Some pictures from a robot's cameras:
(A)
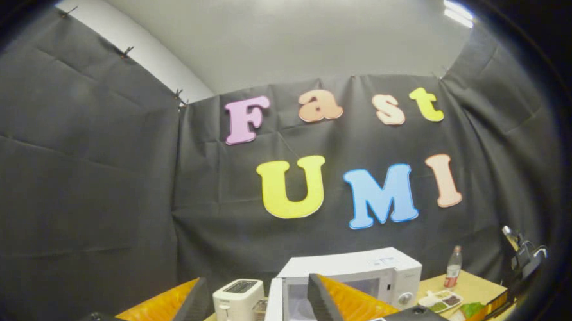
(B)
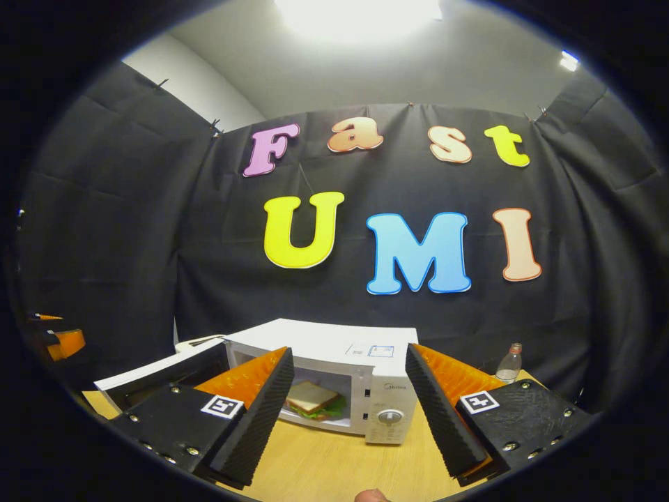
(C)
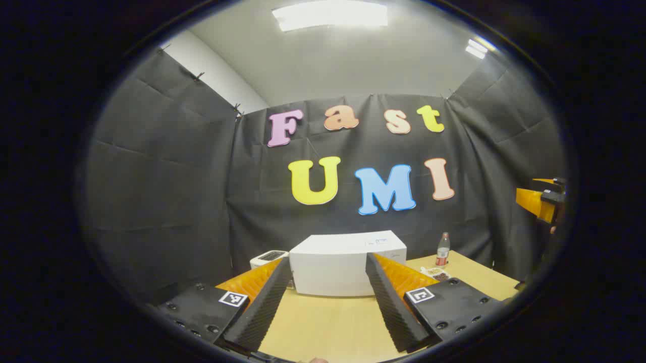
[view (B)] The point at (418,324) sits 647 mm from the camera.
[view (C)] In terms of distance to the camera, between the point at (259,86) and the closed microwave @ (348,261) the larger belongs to the point at (259,86).
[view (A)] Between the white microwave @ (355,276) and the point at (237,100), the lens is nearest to the white microwave @ (355,276).
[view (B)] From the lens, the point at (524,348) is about 504 mm away.
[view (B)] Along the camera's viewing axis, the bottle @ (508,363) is 346 mm out.
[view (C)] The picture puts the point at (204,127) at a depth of 926 mm.
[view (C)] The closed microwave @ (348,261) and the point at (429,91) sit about 3033 mm from each other.
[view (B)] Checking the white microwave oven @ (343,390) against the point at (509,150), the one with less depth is the white microwave oven @ (343,390).
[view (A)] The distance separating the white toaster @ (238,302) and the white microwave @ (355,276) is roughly 393 mm.
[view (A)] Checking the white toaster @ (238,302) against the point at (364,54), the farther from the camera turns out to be the point at (364,54).
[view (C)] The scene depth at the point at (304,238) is 990 mm.
